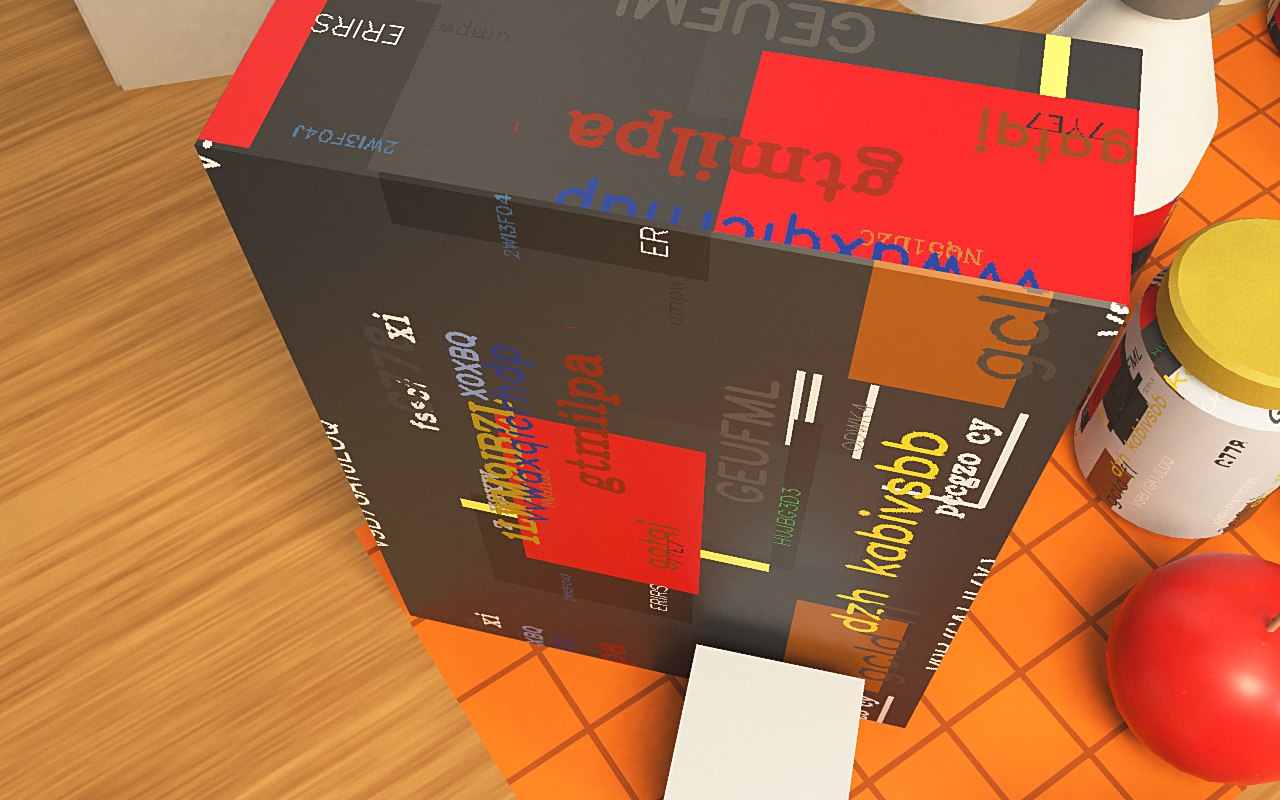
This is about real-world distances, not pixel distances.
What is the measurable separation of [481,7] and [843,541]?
0.145 meters

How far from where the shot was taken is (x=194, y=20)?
0.528 m

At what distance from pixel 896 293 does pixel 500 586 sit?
0.198 meters

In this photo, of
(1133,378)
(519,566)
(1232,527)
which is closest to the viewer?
(519,566)

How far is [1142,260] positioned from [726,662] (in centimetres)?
17.9

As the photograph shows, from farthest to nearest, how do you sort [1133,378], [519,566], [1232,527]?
[1232,527], [1133,378], [519,566]

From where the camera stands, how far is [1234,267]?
370 millimetres

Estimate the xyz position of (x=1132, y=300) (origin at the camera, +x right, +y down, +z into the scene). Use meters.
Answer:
(0.187, -0.038, 0.484)

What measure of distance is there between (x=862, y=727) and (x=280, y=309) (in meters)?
0.231

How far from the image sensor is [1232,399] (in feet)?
1.198

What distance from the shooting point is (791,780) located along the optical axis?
1.132 feet

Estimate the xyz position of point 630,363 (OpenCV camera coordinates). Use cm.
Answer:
(-0.2, -0.7, 25.6)

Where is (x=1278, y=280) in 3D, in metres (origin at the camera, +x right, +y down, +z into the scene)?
(0.184, -0.034, 0.368)

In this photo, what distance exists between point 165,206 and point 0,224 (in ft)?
0.216

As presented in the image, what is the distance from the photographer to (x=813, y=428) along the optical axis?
0.855 feet

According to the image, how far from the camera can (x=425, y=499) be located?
1.111ft

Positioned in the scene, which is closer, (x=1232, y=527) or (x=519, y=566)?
(x=519, y=566)

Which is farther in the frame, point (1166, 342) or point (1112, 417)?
point (1112, 417)

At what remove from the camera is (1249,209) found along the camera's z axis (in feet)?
1.661

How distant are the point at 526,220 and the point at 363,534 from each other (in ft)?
0.789

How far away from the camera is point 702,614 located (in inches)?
14.18

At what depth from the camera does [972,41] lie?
238 mm
